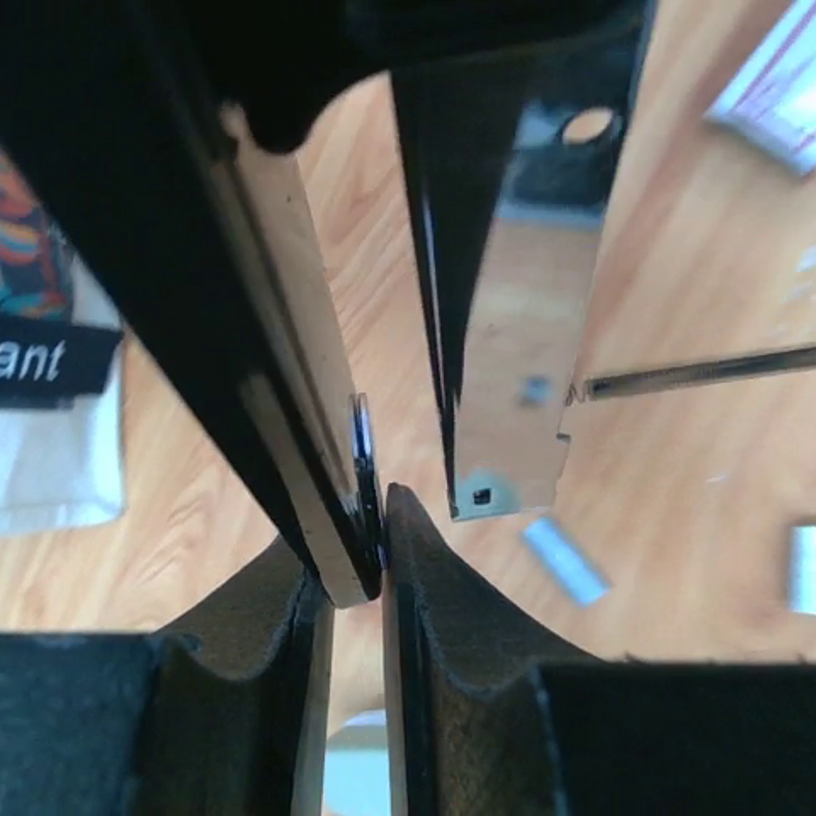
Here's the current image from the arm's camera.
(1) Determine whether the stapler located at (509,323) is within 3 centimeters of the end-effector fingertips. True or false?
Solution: false
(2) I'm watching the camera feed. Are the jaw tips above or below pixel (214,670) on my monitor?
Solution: above
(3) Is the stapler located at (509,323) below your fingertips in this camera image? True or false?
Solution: false
